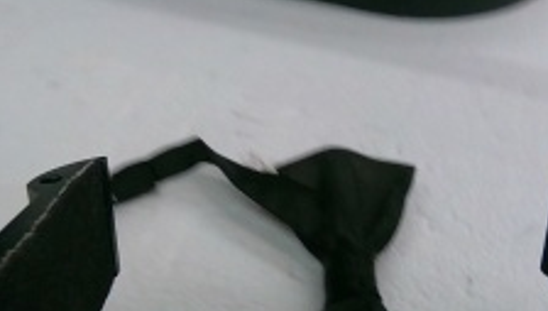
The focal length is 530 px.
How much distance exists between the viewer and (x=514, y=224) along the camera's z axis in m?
0.175

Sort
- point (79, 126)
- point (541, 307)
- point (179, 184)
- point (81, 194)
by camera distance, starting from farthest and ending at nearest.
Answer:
point (79, 126) > point (179, 184) > point (541, 307) > point (81, 194)

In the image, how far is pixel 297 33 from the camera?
25.0 centimetres

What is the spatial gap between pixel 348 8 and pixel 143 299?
6.62 inches

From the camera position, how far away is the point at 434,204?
0.594ft

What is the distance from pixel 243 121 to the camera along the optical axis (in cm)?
21.3

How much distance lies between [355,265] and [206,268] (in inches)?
1.87

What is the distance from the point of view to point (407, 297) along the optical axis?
6.24 inches

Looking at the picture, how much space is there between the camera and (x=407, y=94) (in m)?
0.218

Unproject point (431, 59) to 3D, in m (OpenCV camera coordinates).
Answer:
(0.069, -0.042, 0.233)

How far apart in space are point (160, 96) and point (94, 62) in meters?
0.043

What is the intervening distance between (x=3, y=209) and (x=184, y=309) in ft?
0.262

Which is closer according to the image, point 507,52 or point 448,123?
point 448,123

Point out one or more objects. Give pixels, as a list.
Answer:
- bow tie (343, 287)

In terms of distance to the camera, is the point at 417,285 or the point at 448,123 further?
the point at 448,123

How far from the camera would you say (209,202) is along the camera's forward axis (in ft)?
0.611

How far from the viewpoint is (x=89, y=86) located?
23.1 centimetres

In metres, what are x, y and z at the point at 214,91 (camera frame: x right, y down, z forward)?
(-0.025, -0.027, 0.225)
